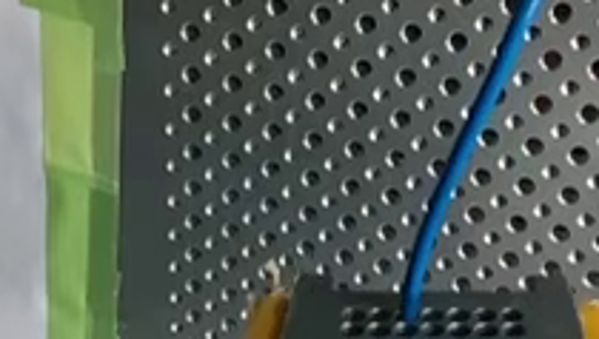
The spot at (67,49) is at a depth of 16.8 inches.
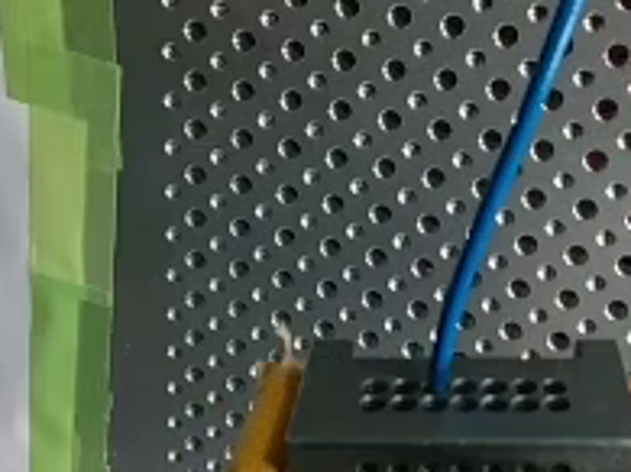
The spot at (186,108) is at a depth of 15.9 inches.
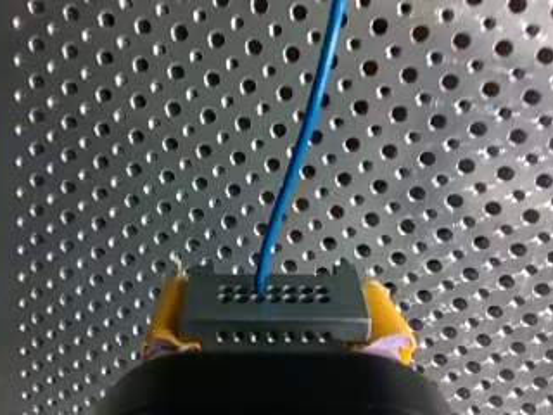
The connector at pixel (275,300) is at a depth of 4.7 inches.
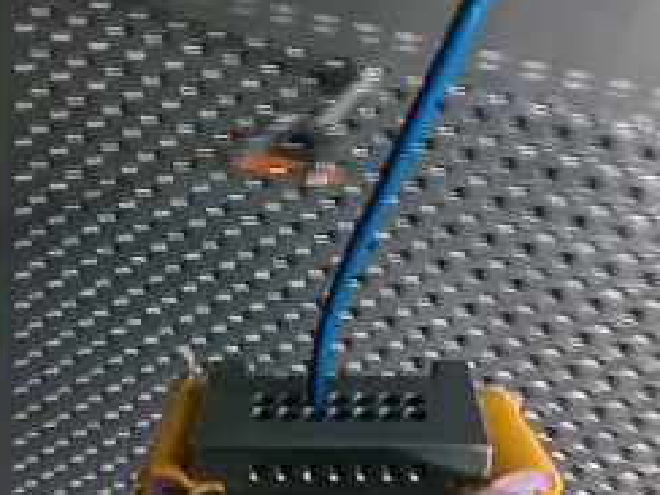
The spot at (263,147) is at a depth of 16.5 inches.
